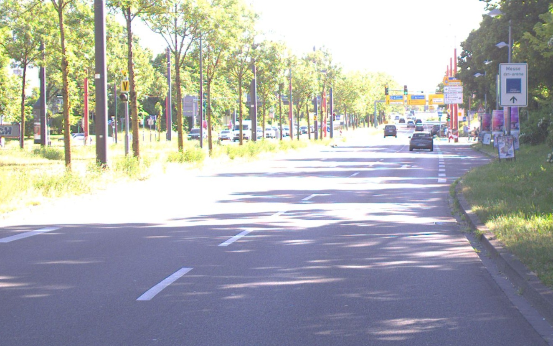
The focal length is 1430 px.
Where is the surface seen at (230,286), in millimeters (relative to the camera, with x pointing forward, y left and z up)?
(14073, 452, -1104)

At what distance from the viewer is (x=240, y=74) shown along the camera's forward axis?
73674 mm

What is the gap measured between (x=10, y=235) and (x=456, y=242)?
20.5 ft

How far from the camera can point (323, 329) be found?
439 inches

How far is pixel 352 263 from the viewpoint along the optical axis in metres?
16.5

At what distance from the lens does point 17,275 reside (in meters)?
15.0

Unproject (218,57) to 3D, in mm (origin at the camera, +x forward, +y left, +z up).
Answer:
(62353, 2545, 4991)

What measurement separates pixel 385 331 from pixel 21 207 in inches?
557

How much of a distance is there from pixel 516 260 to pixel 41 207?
473 inches

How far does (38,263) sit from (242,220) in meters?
7.88

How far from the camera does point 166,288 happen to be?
1388 centimetres

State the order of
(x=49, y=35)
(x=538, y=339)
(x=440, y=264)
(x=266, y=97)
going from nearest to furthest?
(x=538, y=339), (x=440, y=264), (x=49, y=35), (x=266, y=97)

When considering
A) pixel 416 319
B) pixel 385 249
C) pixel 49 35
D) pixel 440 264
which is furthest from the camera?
pixel 49 35

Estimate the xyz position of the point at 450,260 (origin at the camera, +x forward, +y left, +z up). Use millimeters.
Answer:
(16813, -2053, -1022)

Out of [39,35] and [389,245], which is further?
[39,35]

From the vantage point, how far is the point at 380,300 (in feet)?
42.4

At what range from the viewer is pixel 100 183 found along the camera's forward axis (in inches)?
1229

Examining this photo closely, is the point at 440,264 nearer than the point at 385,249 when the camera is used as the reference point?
Yes

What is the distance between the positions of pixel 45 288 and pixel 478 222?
36.0 feet

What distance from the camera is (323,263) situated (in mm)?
16608

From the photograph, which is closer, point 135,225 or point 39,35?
point 135,225

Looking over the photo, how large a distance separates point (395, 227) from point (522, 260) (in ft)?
23.3

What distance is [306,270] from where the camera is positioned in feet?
51.3
